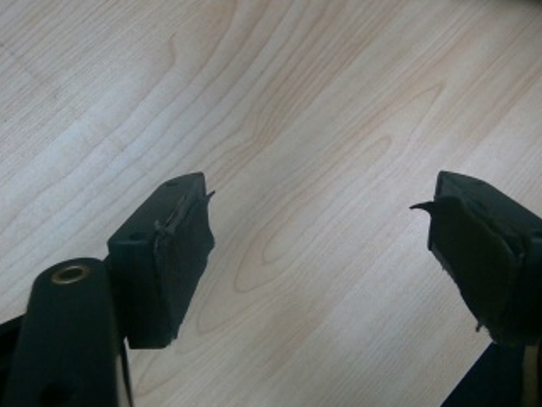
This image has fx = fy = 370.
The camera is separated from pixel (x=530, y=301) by 0.068 metres.
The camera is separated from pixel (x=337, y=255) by 0.209 metres.
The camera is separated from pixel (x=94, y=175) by 0.209 metres.
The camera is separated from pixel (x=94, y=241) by 0.205 metres.
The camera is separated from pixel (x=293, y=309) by 0.206 metres.
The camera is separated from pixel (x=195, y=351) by 0.201 metres.
